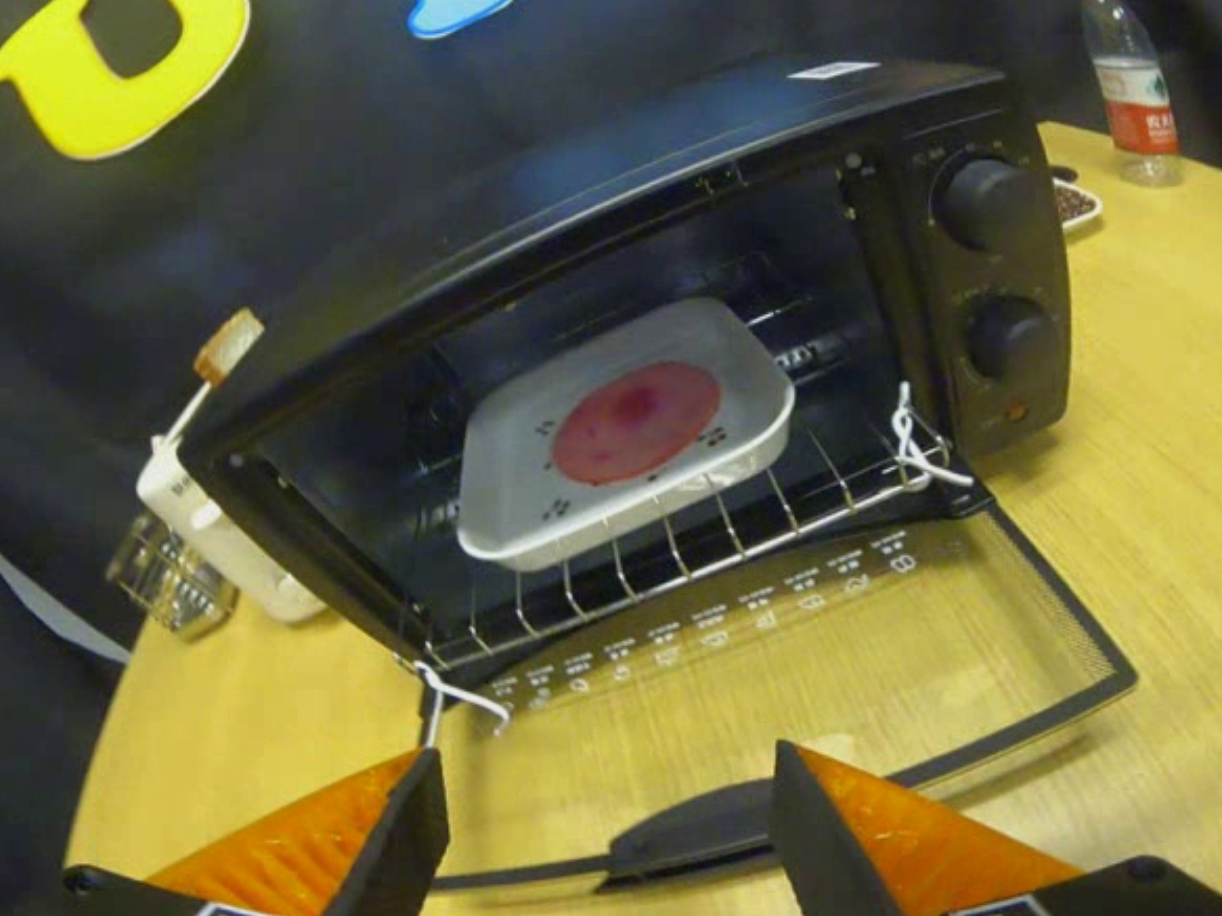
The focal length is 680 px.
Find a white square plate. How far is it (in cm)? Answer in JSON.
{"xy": [516, 483], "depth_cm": 28.9}
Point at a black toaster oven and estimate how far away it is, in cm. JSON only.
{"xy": [726, 168], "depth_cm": 17.3}
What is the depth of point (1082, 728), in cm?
17.3
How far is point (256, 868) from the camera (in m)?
0.08
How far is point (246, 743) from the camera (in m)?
0.30
